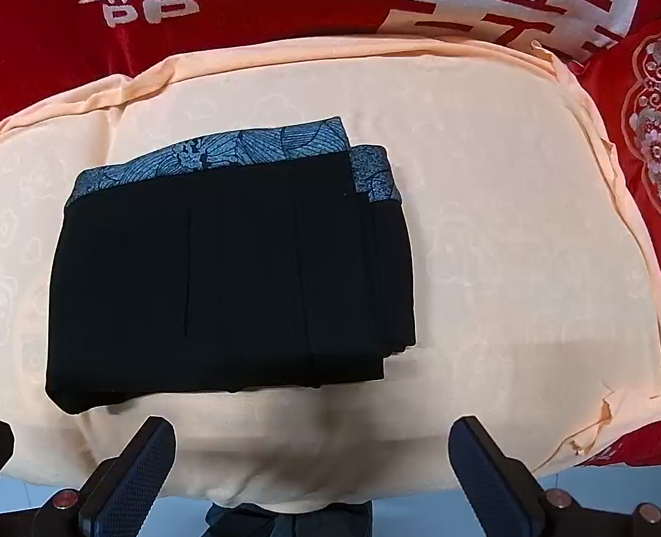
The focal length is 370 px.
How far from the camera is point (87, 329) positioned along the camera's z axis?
0.24 m

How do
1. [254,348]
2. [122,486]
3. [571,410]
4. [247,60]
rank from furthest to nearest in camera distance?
1. [247,60]
2. [571,410]
3. [254,348]
4. [122,486]

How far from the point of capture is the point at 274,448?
0.29 metres

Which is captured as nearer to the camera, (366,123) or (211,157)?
(211,157)

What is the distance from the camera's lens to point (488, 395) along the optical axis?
29.6cm

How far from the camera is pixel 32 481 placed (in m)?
0.28

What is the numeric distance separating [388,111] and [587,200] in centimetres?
24.0

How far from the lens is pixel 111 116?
40.6 cm

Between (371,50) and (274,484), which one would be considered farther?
(371,50)

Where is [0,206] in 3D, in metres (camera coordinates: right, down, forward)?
(-0.425, -0.102, 0.342)

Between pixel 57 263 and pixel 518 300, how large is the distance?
41.1 cm

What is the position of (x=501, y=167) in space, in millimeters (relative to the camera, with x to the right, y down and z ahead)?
(176, -109, 350)

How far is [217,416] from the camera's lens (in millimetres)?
289

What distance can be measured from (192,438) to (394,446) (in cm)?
17.8

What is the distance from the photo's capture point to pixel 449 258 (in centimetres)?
32.0

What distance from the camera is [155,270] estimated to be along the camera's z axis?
247 millimetres

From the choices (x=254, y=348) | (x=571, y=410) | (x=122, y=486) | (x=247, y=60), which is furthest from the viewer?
(x=247, y=60)

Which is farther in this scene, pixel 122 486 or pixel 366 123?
pixel 366 123

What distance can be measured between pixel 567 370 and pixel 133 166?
1.410 feet

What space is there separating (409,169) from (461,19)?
0.739 feet

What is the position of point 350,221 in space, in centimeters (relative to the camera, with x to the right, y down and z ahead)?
(1.3, -3.2, 25.4)

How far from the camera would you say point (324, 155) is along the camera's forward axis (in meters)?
0.26

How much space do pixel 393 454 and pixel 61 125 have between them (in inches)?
22.07
